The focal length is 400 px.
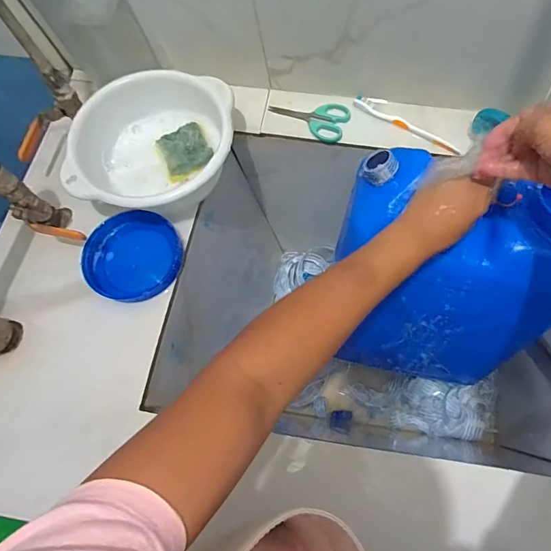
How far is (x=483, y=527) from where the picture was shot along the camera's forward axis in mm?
395

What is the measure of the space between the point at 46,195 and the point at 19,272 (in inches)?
4.34

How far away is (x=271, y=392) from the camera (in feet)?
0.99

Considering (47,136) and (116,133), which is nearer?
(116,133)

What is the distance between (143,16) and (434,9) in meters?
0.37

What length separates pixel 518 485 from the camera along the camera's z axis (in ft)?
1.32

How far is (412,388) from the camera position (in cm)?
81.1

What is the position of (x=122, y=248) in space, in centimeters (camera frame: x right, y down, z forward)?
(-19.9, -3.5, 57.2)

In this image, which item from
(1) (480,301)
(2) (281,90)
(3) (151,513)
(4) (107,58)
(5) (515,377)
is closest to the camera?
(3) (151,513)

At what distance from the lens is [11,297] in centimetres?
56.7

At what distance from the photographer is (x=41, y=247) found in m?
0.58

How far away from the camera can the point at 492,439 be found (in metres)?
0.77

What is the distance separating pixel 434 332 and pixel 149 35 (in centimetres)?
57.4

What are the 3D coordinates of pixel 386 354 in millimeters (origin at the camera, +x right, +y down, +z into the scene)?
(186, 131, 637)

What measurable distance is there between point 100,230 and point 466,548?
571 mm

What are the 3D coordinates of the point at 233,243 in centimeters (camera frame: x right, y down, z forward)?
(-8.3, -6.7, 87.8)

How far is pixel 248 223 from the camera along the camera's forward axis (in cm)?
87.2

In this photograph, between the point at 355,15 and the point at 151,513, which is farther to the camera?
the point at 355,15

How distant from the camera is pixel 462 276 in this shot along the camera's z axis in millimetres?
459

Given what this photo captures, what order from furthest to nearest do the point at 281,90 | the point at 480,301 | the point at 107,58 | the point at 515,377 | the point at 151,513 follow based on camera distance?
the point at 515,377
the point at 281,90
the point at 107,58
the point at 480,301
the point at 151,513

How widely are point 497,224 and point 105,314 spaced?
0.50 metres

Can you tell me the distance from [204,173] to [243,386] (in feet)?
1.00

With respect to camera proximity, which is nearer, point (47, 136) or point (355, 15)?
point (355, 15)
